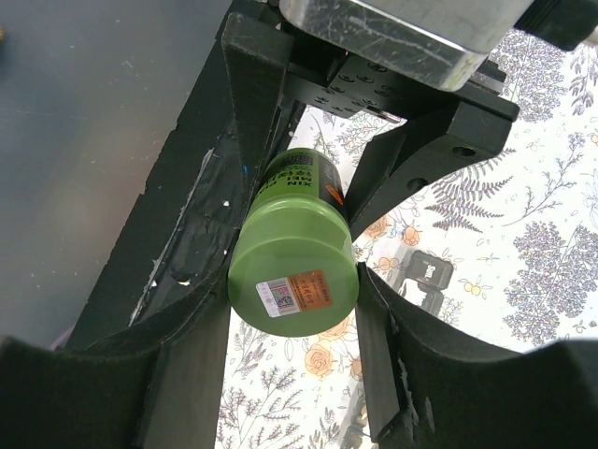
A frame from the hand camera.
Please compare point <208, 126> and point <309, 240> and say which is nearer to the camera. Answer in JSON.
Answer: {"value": "point <309, 240>"}
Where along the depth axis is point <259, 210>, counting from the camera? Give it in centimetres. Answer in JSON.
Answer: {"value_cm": 14.7}
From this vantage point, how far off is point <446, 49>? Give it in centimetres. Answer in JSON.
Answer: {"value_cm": 6.8}
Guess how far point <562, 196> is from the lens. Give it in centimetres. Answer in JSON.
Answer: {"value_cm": 36.7}
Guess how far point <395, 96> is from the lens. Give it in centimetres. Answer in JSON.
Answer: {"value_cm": 14.2}
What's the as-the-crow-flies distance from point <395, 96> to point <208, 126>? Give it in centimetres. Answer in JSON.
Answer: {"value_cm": 31.1}
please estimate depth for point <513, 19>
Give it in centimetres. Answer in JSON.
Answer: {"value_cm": 6.3}
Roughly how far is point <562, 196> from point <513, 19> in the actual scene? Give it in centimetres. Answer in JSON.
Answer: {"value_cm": 38.1}
